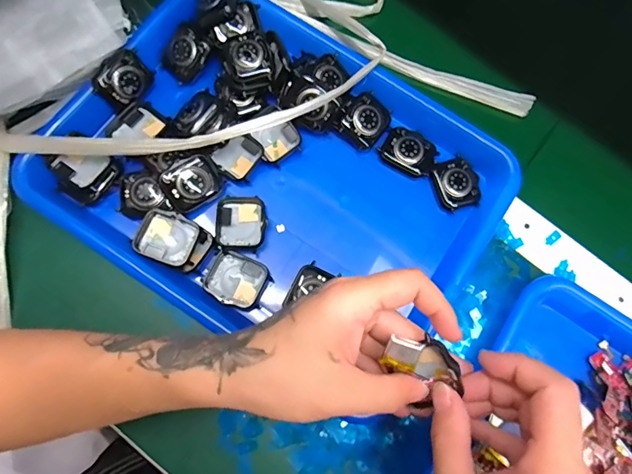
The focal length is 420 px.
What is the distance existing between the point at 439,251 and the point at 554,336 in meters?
0.116

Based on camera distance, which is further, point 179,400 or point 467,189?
point 467,189

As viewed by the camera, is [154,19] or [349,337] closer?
[349,337]

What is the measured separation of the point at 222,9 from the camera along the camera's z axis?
34.7cm

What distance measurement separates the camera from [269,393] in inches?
8.82

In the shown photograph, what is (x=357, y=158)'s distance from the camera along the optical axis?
0.356 meters

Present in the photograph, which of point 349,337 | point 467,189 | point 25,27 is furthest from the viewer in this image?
point 467,189

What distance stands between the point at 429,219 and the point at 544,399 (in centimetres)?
18.0

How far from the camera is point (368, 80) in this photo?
0.356 m

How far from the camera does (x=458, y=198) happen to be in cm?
34.7

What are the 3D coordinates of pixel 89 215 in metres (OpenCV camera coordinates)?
(-0.177, -0.017, 0.344)

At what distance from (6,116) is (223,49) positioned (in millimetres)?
180

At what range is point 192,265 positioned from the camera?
12.78 inches

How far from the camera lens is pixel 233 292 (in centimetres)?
33.1

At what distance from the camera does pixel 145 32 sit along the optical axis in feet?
1.167

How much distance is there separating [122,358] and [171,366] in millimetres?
32

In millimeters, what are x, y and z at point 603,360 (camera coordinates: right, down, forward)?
(227, 97, 321)

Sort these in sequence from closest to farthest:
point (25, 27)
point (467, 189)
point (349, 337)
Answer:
point (349, 337) → point (25, 27) → point (467, 189)

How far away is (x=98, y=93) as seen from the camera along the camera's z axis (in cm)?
34.3

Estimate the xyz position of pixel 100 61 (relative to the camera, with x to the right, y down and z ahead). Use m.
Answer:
(-0.165, -0.135, 0.335)

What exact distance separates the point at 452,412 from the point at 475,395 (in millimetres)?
23

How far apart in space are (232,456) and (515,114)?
1.228 ft

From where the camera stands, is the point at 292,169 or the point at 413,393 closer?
the point at 413,393
